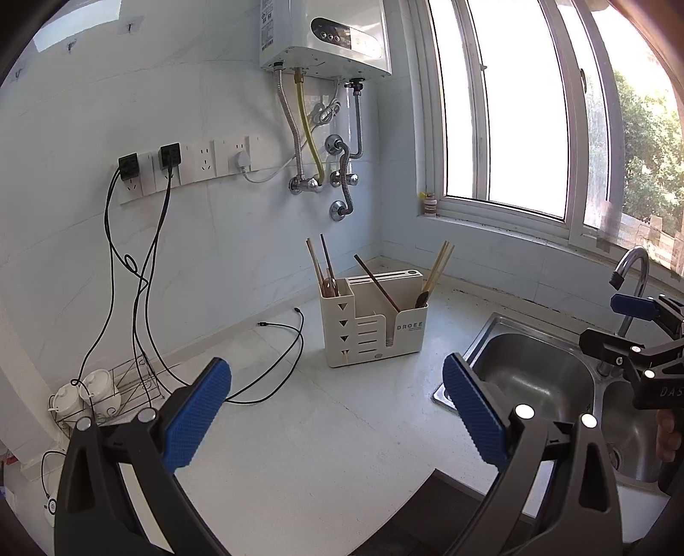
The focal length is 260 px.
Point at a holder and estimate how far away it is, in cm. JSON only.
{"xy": [364, 329], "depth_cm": 50.1}
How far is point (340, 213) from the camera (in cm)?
77.3
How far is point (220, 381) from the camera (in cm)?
9.7
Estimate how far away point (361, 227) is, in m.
0.891
